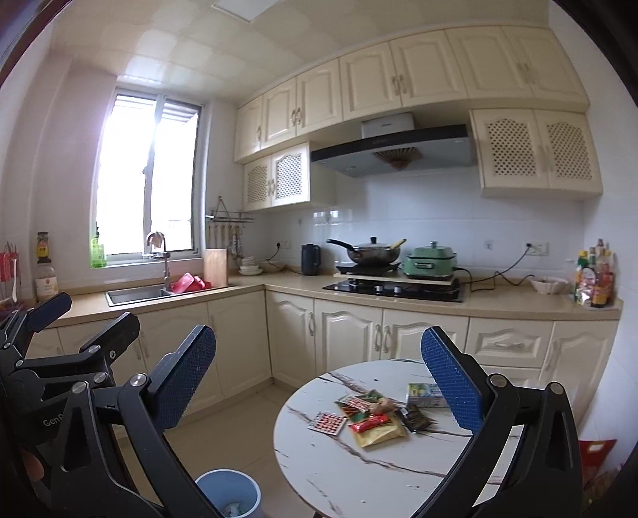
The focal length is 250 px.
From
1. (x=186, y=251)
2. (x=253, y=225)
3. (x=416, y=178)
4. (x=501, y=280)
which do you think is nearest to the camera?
(x=501, y=280)

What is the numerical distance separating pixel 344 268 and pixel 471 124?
1095mm

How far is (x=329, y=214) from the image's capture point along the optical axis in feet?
6.18

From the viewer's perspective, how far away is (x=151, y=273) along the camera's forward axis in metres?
1.45

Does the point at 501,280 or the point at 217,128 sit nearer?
the point at 501,280

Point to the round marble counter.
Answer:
(359, 470)

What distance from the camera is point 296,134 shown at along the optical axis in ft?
5.05

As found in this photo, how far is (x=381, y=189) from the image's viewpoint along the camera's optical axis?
1609 mm

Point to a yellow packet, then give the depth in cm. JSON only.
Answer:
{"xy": [377, 432], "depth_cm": 38.1}

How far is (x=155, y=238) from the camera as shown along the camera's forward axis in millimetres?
1441

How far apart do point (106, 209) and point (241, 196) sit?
119.5cm

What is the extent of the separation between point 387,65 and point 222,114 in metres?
1.52

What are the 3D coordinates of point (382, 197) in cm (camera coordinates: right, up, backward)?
(45.4, 41.1, -160.8)

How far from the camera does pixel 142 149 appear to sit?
149.1 cm

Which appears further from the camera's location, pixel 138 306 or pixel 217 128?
pixel 217 128

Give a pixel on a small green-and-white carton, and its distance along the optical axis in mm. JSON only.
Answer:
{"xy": [425, 395], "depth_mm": 448}

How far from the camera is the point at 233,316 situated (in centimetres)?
141.1

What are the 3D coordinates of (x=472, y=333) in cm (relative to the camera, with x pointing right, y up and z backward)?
(67.6, -32.7, -87.2)

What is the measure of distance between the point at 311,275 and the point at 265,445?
4.079 feet

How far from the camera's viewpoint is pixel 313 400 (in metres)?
0.52
